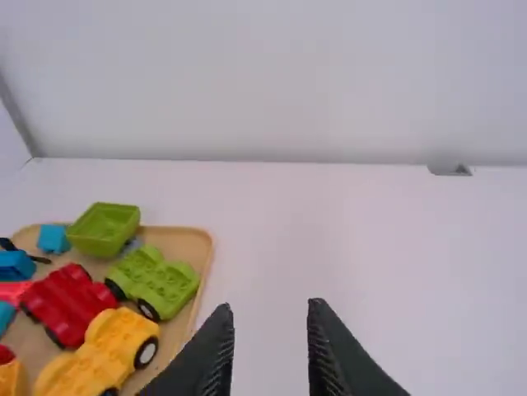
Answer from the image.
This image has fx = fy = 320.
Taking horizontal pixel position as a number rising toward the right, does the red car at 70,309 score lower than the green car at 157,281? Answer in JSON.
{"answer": "yes"}
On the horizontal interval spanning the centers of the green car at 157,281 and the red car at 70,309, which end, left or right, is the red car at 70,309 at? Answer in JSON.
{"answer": "left"}
